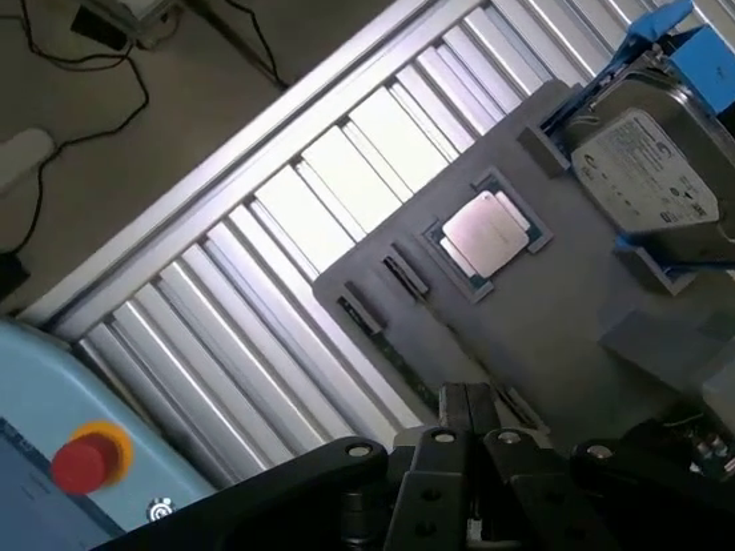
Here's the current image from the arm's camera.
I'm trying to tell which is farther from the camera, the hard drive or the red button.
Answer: red button
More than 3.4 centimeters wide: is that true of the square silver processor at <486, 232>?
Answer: Yep.
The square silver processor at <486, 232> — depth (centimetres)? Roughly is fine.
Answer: 32
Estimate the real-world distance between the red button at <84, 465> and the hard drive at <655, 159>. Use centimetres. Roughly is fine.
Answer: 32
